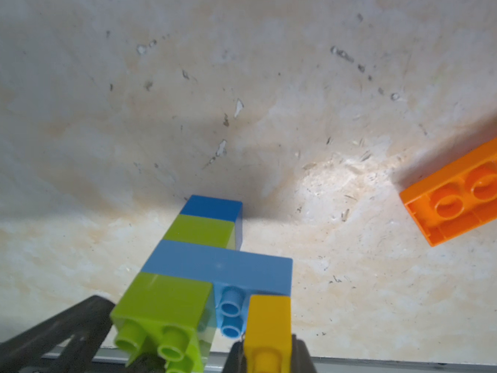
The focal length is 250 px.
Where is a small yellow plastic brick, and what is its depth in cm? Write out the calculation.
Location: (269, 339)
Edges: (244, 352), (291, 352)
Size in pixels = 291 − 244 = 47 px
Physical size ≈ 1.4 cm
Depth = focal length × physical size ÷ size in pixels = 250 × 1.4 ÷ 47 = 7.4 cm
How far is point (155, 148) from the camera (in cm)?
13.9
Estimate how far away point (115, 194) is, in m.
0.160
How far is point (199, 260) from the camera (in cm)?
10.5
